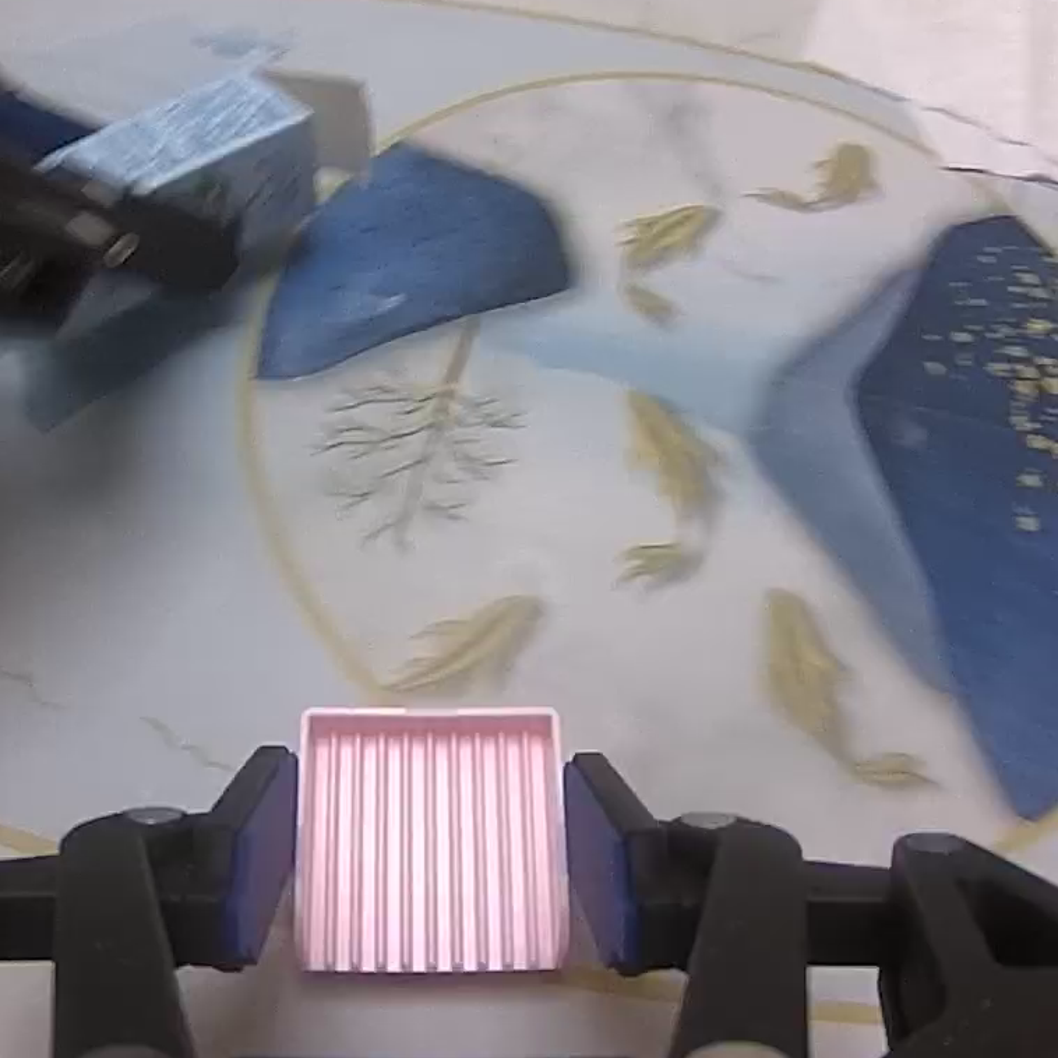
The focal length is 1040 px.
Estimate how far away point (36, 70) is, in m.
0.30
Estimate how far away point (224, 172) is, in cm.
21.8
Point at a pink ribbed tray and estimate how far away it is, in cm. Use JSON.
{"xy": [430, 859], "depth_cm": 14.6}
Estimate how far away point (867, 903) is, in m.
0.09
